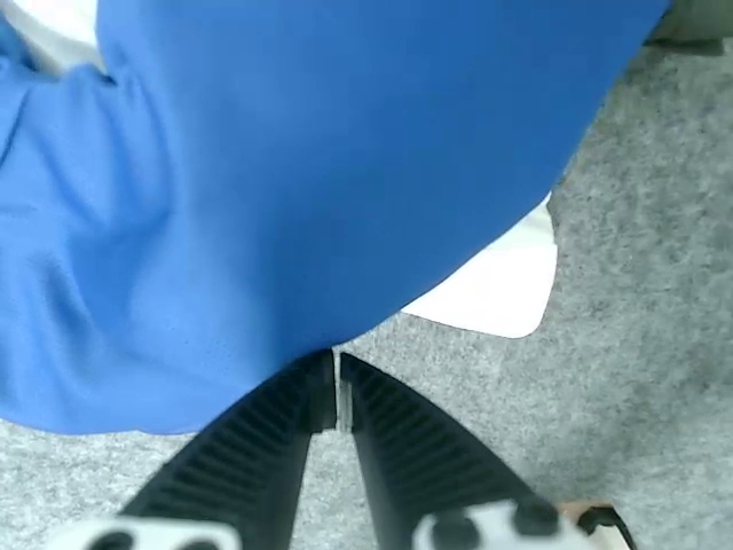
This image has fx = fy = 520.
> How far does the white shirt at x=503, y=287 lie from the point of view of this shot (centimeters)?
15.9 cm.
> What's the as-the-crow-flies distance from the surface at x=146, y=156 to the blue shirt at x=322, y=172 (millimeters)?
I get 34 mm.
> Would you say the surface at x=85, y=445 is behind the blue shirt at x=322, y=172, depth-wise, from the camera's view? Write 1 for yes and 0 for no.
1
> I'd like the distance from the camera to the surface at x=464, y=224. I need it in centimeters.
Looks like 12.0 cm.
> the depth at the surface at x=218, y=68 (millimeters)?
I'd estimate 88 mm.
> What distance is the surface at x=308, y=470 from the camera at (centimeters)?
Maybe 22.9 cm.
